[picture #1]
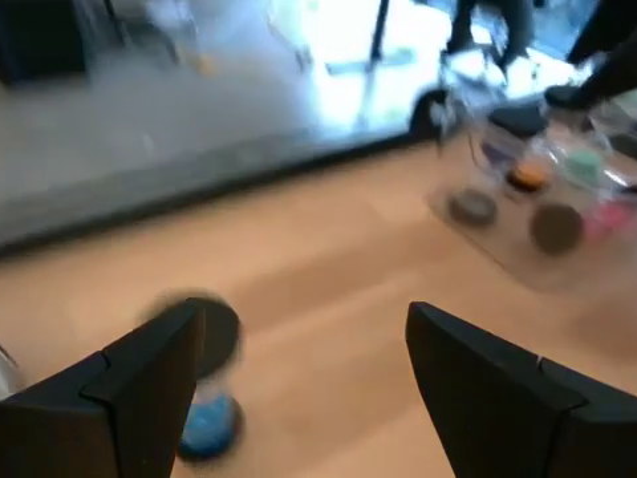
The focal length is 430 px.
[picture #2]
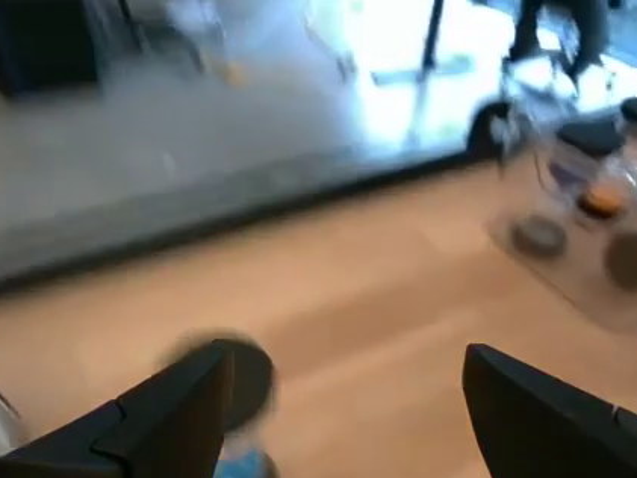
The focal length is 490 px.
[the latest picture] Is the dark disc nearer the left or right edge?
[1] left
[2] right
[2] right
